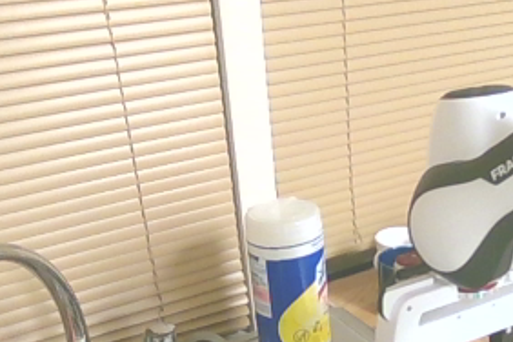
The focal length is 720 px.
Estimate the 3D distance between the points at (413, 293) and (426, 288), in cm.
1.6
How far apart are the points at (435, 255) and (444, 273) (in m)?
0.017
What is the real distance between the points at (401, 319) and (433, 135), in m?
0.174
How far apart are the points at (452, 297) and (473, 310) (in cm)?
3.6
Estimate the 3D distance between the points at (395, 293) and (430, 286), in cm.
3.5
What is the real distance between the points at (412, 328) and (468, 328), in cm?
7.2
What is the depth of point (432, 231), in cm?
55.5
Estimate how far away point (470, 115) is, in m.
0.627
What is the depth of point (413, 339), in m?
0.702
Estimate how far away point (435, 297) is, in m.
0.695
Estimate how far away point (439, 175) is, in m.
0.557
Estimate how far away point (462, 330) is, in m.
0.729
